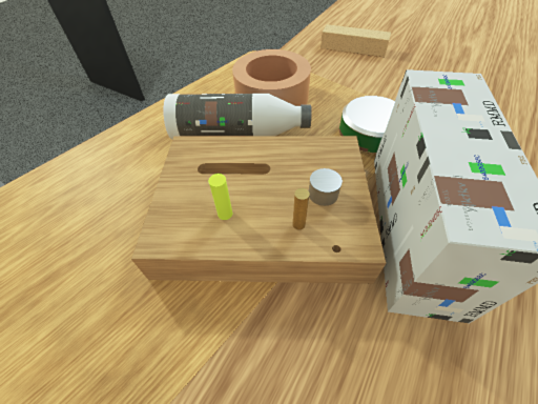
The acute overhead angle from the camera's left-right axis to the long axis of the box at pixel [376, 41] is 20 degrees.
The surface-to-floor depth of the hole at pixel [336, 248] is 0.3 inches.
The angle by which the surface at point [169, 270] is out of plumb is 0 degrees.
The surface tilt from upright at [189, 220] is 90 degrees.
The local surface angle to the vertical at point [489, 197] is 90 degrees.
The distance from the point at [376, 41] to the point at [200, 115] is 14.5 inches.
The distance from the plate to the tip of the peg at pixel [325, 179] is 0.8 inches.
